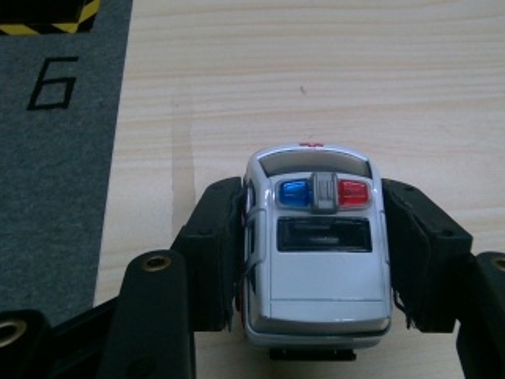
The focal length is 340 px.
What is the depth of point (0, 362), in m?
0.05
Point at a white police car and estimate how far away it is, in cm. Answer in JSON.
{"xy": [316, 275], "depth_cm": 7.9}
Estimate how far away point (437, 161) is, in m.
0.16
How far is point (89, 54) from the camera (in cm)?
102.1
